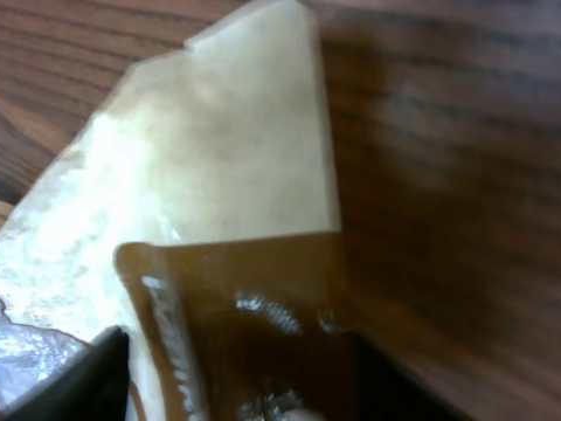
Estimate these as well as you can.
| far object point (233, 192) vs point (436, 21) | point (233, 192) |
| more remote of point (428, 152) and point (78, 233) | point (78, 233) |
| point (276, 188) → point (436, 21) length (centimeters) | 6 |
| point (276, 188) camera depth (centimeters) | 12 |
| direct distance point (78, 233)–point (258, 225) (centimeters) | 8 |
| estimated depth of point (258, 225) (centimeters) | 12 |
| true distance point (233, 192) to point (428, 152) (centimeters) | 6 |
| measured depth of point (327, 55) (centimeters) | 11 |
